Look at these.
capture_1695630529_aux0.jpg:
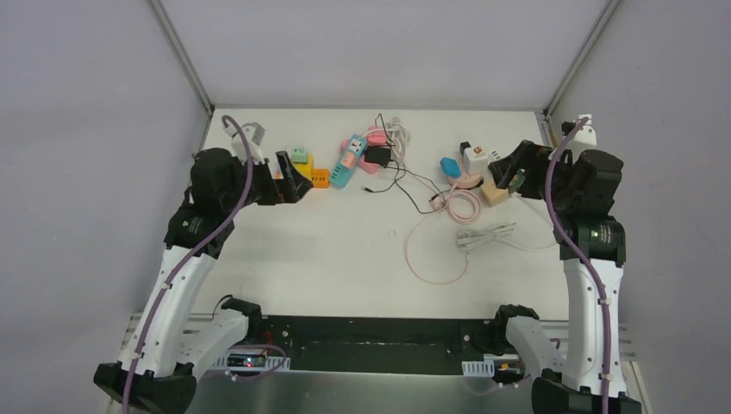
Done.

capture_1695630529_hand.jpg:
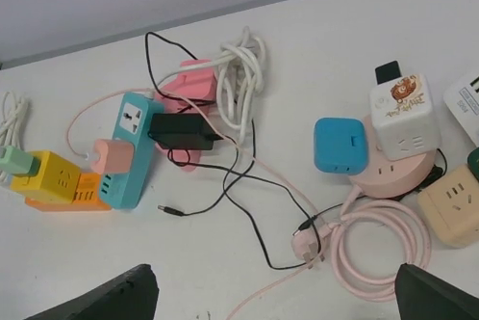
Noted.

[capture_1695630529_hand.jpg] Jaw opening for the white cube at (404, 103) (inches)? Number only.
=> 2.2
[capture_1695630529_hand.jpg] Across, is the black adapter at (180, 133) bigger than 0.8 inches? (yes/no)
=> Yes.
